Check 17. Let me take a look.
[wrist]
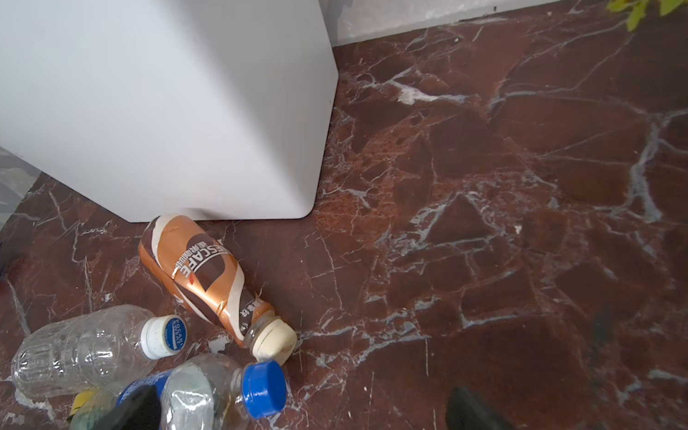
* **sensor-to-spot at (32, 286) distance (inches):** 14.5
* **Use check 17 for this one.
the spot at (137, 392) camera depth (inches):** 3.1
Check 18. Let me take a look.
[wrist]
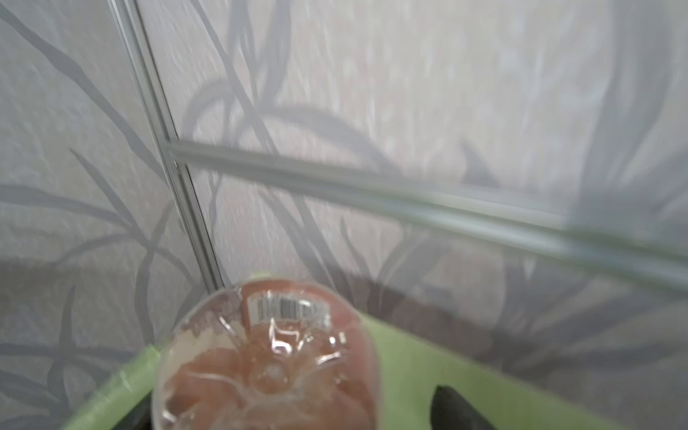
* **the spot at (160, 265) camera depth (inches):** 23.3
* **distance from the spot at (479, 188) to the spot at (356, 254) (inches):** 6.7
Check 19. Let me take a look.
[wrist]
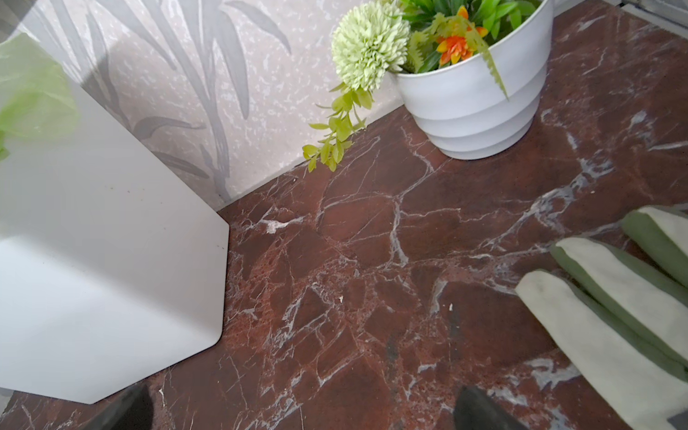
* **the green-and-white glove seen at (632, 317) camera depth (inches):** 8.2
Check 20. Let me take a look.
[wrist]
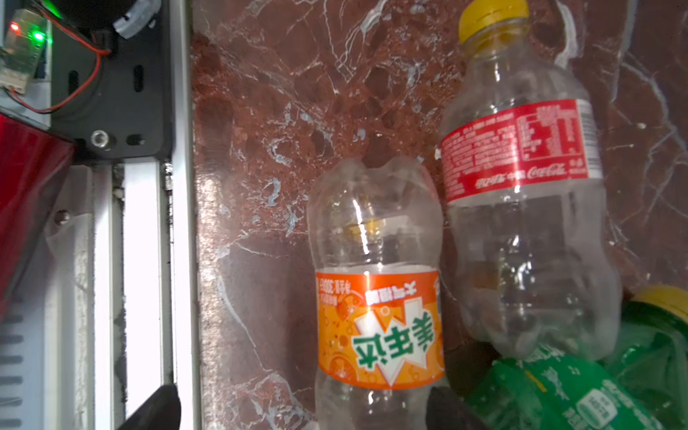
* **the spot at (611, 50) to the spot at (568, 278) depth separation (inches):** 3.1
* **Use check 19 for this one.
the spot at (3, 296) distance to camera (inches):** 8.5
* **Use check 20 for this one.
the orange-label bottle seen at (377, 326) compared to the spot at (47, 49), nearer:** orange-label bottle seen at (377, 326)
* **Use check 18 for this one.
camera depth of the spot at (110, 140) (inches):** 19.0
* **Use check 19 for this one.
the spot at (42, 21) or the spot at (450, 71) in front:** spot at (450, 71)
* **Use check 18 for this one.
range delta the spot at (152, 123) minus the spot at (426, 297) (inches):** 6.5
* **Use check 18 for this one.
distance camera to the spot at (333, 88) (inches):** 12.3
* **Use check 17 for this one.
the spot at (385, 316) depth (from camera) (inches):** 9.3
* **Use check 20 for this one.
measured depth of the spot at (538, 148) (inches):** 5.4
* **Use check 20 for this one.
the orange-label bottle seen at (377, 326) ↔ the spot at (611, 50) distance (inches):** 8.6
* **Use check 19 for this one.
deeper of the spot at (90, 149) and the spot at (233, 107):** spot at (233, 107)
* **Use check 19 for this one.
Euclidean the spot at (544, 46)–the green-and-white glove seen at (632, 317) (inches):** 7.2
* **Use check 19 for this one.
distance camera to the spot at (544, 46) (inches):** 10.3
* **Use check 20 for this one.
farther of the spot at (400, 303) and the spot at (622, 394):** spot at (622, 394)
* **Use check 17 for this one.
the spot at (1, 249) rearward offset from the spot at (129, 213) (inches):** 3.9
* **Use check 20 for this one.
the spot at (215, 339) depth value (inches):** 6.7
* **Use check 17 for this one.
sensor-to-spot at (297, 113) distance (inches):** 10.3
